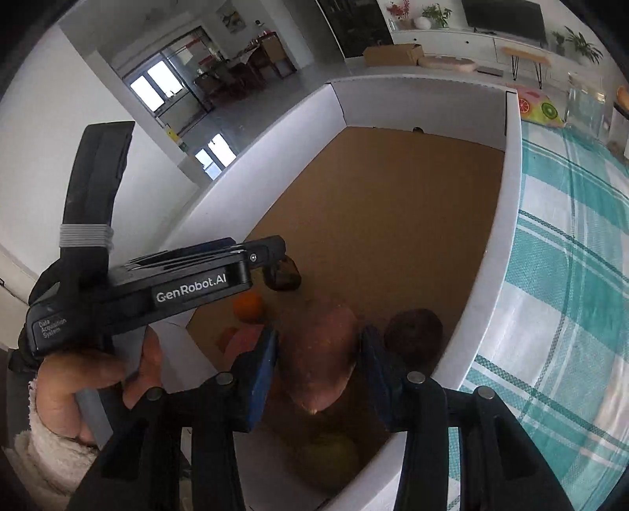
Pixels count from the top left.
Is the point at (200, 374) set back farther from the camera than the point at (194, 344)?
nope
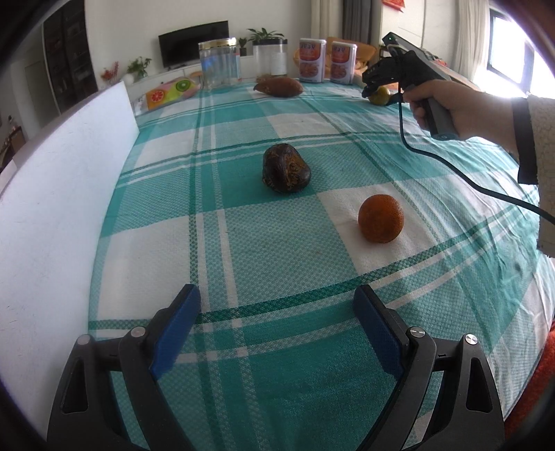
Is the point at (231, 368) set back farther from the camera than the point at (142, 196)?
nope
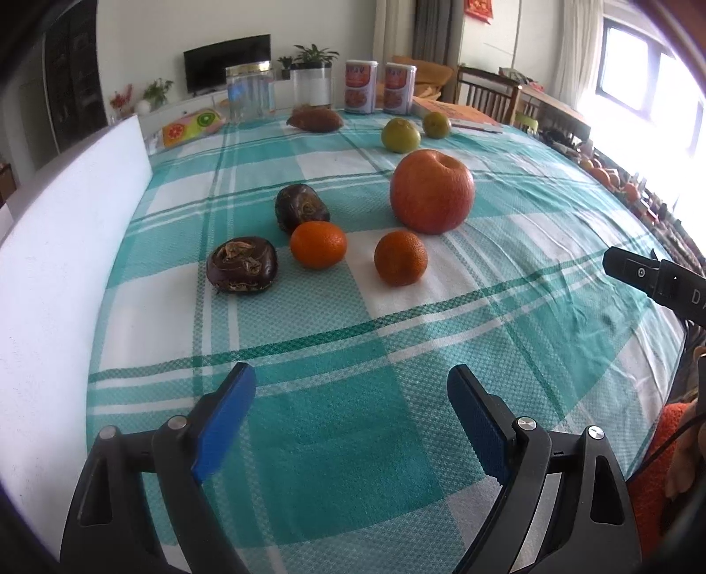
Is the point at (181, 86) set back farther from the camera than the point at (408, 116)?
yep
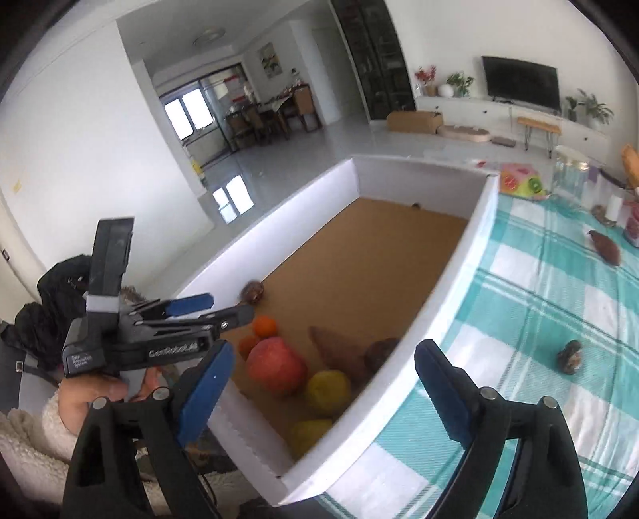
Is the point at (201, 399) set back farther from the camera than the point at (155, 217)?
nope
